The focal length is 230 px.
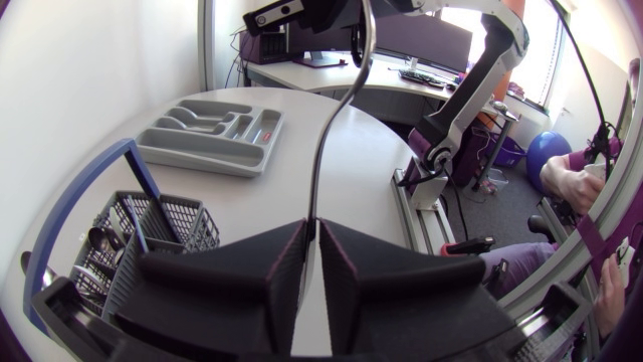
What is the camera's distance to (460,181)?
157.0cm

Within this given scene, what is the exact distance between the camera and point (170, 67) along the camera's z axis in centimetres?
85.3

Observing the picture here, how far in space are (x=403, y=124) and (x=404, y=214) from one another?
2.157m

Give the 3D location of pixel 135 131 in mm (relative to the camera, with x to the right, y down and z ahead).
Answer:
(-574, -106, 571)

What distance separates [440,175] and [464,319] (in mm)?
374

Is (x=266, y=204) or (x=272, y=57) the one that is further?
(x=272, y=57)

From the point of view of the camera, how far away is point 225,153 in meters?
0.504

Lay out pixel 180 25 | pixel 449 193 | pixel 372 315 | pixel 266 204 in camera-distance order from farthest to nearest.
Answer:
pixel 449 193 → pixel 180 25 → pixel 266 204 → pixel 372 315

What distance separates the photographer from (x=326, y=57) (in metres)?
1.499

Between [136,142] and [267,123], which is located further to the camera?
[267,123]

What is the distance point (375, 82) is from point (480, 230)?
1.256 meters

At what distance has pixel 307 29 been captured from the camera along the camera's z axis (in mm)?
1113

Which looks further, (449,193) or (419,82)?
(449,193)

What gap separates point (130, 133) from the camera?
561mm

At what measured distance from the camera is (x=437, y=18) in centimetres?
127.1

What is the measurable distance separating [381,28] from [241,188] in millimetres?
1542

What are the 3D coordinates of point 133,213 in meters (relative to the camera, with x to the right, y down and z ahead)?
(-0.200, 0.056, 0.193)

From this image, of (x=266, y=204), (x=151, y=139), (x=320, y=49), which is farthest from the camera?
(x=320, y=49)

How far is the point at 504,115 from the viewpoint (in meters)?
1.175

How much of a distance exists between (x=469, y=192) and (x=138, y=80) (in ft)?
7.449

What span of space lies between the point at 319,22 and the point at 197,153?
18.73 inches

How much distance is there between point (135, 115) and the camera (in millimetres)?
687

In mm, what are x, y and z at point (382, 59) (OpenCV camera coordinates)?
(640, -949, 1856)
